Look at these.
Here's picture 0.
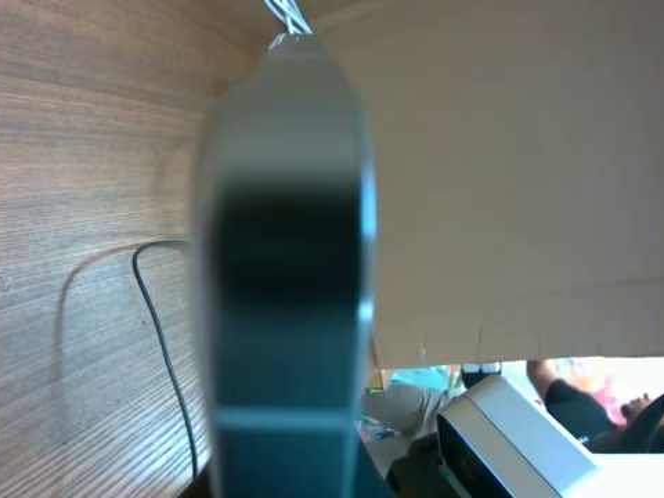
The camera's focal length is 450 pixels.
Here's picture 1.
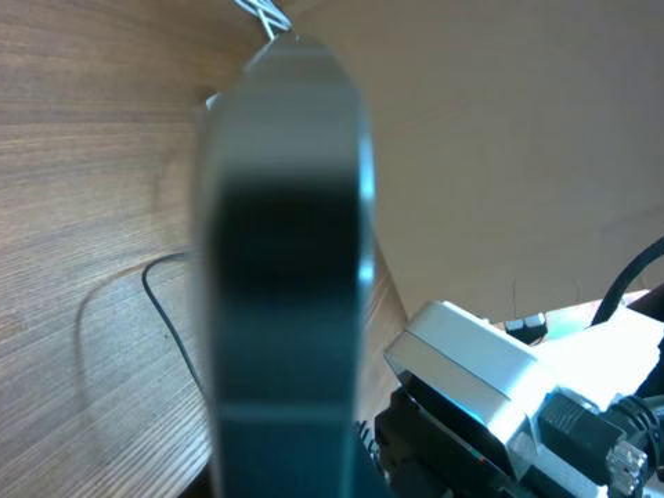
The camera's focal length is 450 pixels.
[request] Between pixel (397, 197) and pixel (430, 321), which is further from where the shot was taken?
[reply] Pixel (397, 197).
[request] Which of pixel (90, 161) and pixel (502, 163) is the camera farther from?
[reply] Pixel (502, 163).
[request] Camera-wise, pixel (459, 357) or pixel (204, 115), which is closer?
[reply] Pixel (459, 357).
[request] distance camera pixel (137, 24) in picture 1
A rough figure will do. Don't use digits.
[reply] Fifty-two centimetres.
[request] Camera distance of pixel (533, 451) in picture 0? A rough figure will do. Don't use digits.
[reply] Twelve centimetres.
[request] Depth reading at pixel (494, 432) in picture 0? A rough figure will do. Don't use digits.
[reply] Thirteen centimetres.
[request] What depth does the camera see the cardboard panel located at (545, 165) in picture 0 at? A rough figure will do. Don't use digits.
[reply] Eighty-four centimetres.
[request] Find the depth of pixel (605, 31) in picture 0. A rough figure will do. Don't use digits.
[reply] Seventy-eight centimetres.
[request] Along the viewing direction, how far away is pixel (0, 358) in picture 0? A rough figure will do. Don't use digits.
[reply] Twenty-nine centimetres.
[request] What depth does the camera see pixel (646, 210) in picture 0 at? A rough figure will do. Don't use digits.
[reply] Eighty-one centimetres.
